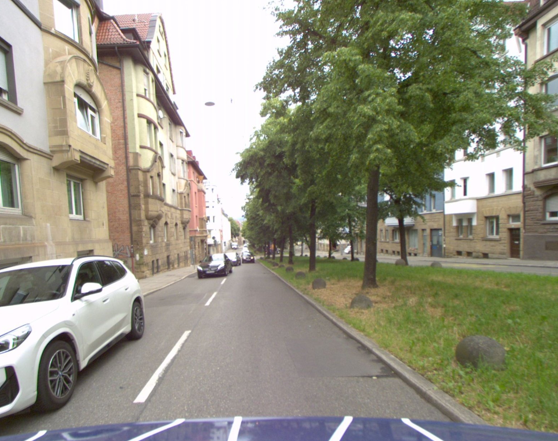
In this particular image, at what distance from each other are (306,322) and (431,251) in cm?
3067

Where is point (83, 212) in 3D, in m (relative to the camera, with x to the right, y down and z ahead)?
(-8.39, -0.36, 13.02)

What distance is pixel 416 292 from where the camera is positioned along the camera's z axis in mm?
9005

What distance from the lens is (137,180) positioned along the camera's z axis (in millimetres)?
19815

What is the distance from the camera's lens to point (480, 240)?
27.8 meters

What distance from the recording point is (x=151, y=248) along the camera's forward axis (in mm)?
21275

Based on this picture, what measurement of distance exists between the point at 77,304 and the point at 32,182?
26.0 feet

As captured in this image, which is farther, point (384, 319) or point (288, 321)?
point (288, 321)

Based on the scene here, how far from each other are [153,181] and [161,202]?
6.02 feet

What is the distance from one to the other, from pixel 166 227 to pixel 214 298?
58.6 ft

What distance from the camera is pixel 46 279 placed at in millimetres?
3991

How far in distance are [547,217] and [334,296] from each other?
19.2m

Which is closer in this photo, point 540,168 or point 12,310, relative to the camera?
point 12,310

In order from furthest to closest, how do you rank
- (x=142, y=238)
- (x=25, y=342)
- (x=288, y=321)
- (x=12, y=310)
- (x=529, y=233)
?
(x=529, y=233)
(x=142, y=238)
(x=288, y=321)
(x=12, y=310)
(x=25, y=342)

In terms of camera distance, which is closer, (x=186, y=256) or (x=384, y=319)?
(x=384, y=319)

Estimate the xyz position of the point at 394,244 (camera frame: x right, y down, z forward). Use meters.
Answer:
(13.92, 3.20, 42.56)

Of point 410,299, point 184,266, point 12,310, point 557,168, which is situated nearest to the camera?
point 12,310

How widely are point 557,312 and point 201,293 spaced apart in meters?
10.4

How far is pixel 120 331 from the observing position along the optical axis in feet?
15.9

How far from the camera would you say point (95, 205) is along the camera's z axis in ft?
45.1

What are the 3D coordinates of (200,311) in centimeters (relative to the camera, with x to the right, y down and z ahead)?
(-224, 253, 869)

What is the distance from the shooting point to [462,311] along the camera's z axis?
6893 mm

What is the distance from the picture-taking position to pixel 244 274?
21.5 m
